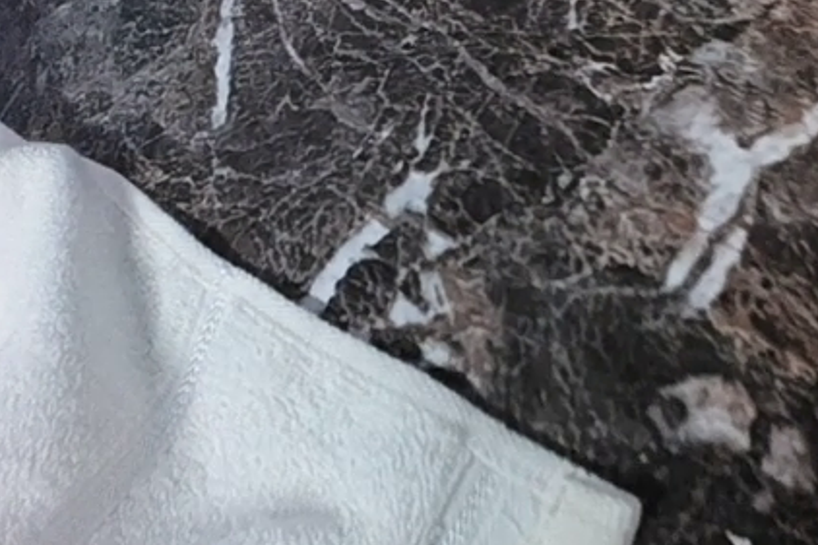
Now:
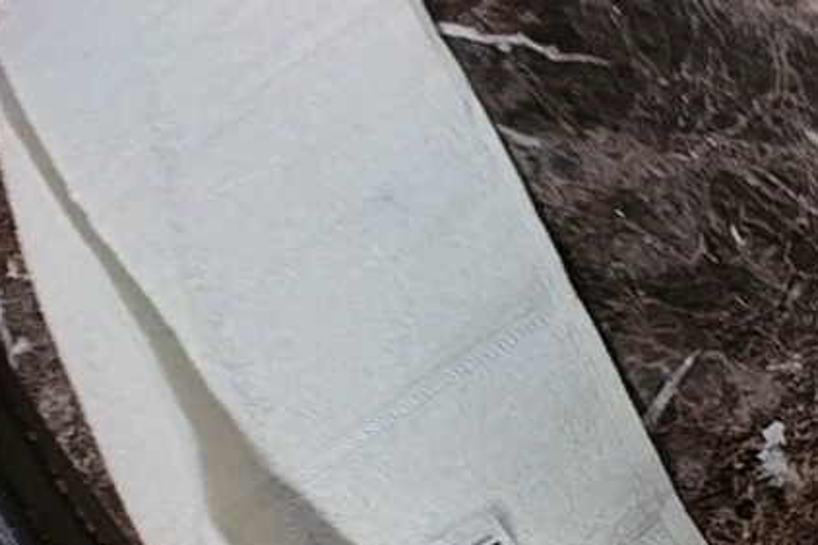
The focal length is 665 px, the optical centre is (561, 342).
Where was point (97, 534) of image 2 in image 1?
out of view
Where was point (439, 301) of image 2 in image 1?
out of view
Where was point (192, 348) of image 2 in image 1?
out of view
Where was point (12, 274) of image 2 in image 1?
out of view
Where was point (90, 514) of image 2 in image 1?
out of view
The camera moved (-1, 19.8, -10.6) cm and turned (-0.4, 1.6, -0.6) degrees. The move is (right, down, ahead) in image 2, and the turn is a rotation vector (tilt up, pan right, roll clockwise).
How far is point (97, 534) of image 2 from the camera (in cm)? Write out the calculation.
Match in image 1: out of view, so can't triangulate
Depth by eye: about 21.6 cm
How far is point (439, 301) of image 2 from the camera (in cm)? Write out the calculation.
Match in image 1: out of view, so can't triangulate
Depth by eye: about 19.9 cm
